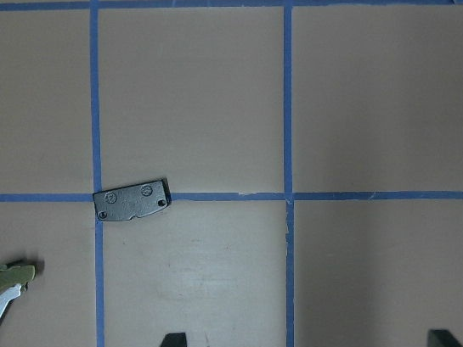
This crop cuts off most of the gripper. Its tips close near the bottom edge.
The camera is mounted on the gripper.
### From the wrist camera view, is the black plate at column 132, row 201 on the gripper's left side?
Yes

### What forward distance along the gripper's pointing direction separates the fingertips from the black plate? Answer in inches. Leave out the unit.
12.9

### In the wrist-mounted camera's picture, how far above or below the tool's aim does the black plate appear? Answer in inches. Leave out the unit. Positive means up.
0.7

